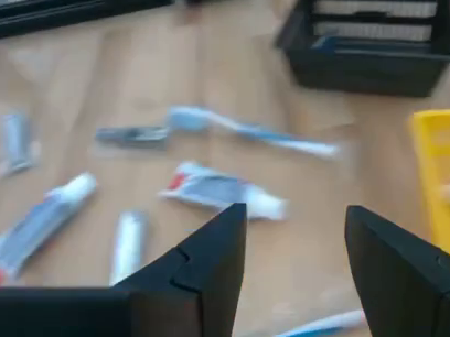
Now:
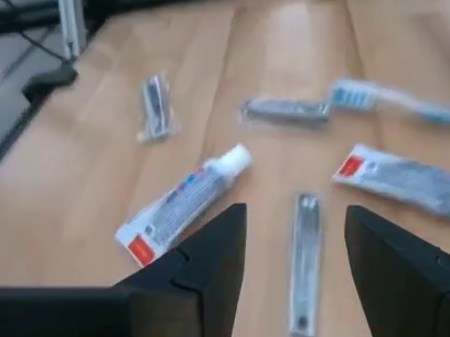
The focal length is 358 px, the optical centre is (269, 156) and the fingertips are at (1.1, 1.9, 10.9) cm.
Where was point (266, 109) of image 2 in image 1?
[112, 136]
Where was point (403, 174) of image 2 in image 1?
[211, 185]
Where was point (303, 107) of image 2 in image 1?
[146, 132]
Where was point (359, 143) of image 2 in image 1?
[187, 161]
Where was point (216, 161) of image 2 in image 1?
[61, 189]
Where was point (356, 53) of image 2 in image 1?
[201, 77]
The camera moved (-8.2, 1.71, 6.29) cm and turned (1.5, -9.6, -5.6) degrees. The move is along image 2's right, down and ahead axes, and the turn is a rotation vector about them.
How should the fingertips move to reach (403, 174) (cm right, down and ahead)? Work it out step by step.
Match in image 1: (211, 185)
Lens distortion: small
Without the rotation = (211, 185) rotated by (-1.5, 9.6, 5.6) degrees = (268, 191)
Disparity in x = 268 - 403 = -135 px
Pixels from centre = 268 - 269 = -1 px
Depth = (focal length × move right - pixels from centre × move ahead) / disparity = (358 × (-8.2) - (-1) × 6.29) / (-135) = (-2935.6 - (-6.29)) / (-135) = -2929.31 / (-135) = 21.7 cm
Right of the camera = (x - centre x) × depth / focal length = (403 - 269) × 21.7 / 358 = 8.1 cm
Down from the camera = (y - centre y) × depth / focal length = (174 - 156) × 21.7 / 358 = 1.1 cm
Offset = (right, down, depth) - fingertips = (8.1, 1.1, 21.7) - (1.1, 1.9, 10.9) = (7.0, -0.8, 10.8) cm
Between the fingers? no
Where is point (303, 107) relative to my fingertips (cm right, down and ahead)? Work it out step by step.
Match in image 1: (146, 132)
Lens distortion: small
Without the rotation = (146, 132) rotated by (-1.5, 9.6, 5.6) degrees = (212, 134)
Disparity in x = 212 - 303 = -91 px
Pixels from centre = 212 - 269 = -57 px
Depth = (focal length × move right - pixels from centre × move ahead) / disparity = (358 × (-8.2) - (-57) × 6.29) / (-91) = (-2935.6 - (-358.53)) / (-91) = -2577.07 / (-91) = 28.3 cm
Right of the camera = (x - centre x) × depth / focal length = (303 - 269) × 28.3 / 358 = 2.7 cm
Down from the camera = (y - centre y) × depth / focal length = (107 - 156) × 28.3 / 358 = -3.9 cm
Offset = (right, down, depth) - fingertips = (2.7, -3.9, 28.3) - (1.1, 1.9, 10.9) = (1.6, -5.8, 17.4) cm
Between the fingers? no
